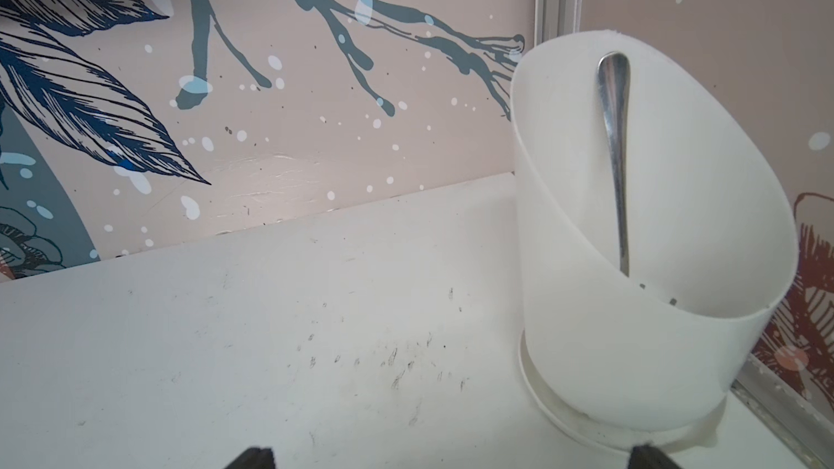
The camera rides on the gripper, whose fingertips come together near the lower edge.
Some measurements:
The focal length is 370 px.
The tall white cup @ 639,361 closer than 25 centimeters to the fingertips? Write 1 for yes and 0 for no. 1
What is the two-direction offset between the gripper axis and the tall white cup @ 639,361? 8.4 centimeters to the right / 2.5 centimeters down
